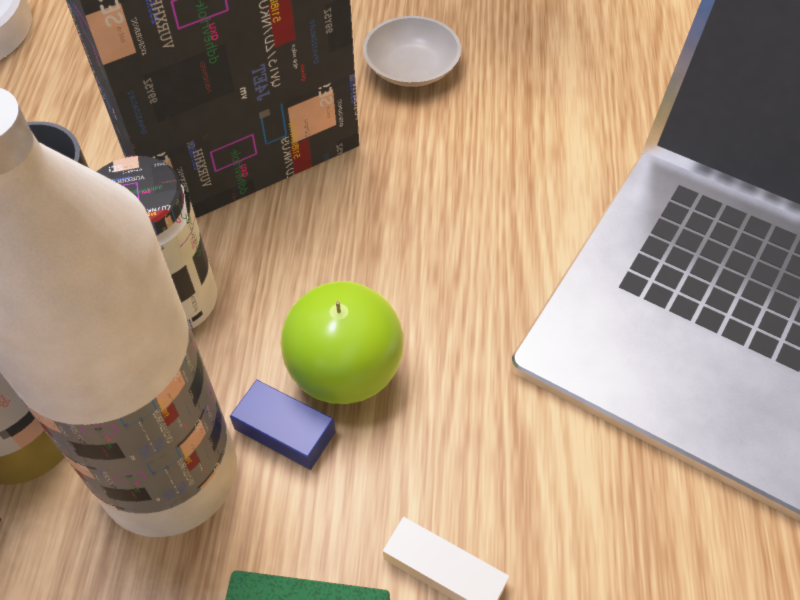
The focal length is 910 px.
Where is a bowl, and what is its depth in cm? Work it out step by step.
Pixel: (412, 50)
Edge pixels: (363, 51), (460, 51)
Apparent span = 460 − 363 = 97 px
Actual span ≈ 8.2 cm
Depth = focal length × actual span ÷ apparent span = 910 × 8.2 ÷ 97 = 76.9 cm
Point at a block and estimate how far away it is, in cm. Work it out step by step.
Pixel: (443, 564)
Edge pixels: (433, 587), (456, 546)
Apparent span = √((456 − 433)² + (587 − 546)²) = 47 px
Actual span ≈ 2.7 cm
Depth = focal length × actual span ÷ apparent span = 910 × 2.7 ÷ 47 = 52.3 cm
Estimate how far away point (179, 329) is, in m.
0.43
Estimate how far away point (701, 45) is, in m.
0.65
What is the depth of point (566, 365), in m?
0.60
